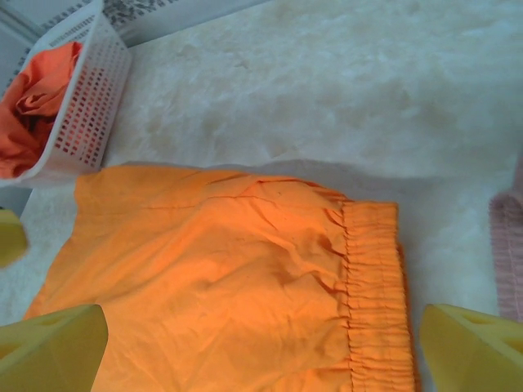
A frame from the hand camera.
Q1. how far the orange cloth at x=234, y=281 from gripper fingers
(in millimetres) Number only.
A1. 195

